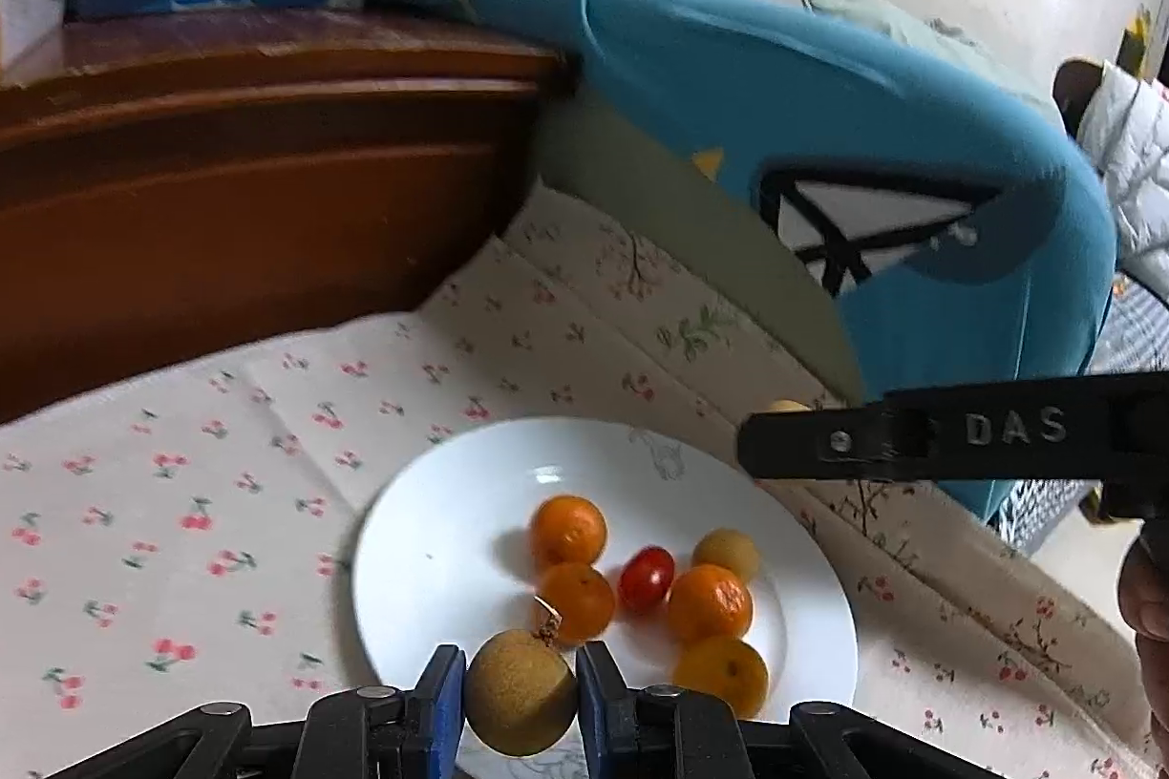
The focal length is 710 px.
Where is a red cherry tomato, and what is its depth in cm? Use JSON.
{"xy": [646, 577], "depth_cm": 27.1}
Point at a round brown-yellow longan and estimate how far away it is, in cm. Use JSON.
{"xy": [522, 712], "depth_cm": 13.6}
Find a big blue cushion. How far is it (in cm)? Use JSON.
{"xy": [860, 146], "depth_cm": 24.1}
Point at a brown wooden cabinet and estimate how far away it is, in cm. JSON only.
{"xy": [142, 211], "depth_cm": 28.5}
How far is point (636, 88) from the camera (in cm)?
31.9
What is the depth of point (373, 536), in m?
0.270
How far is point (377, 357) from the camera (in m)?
0.372
